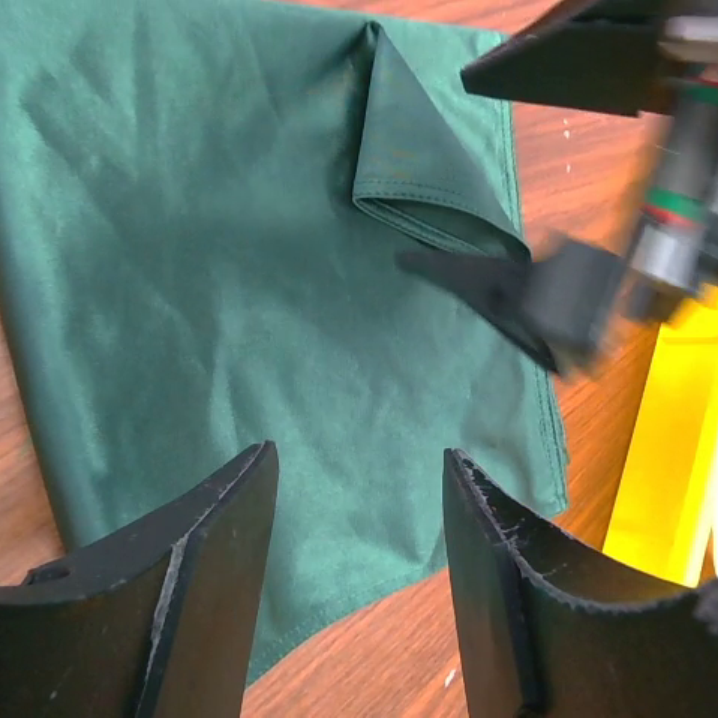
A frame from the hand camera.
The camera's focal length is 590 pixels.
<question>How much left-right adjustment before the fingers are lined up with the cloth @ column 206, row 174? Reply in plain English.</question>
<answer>Taken left-right from the claw, the cloth is located 6.0 centimeters left.</answer>
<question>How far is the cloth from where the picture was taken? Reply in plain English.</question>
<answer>The distance between the lens and the cloth is 21.7 centimeters.</answer>
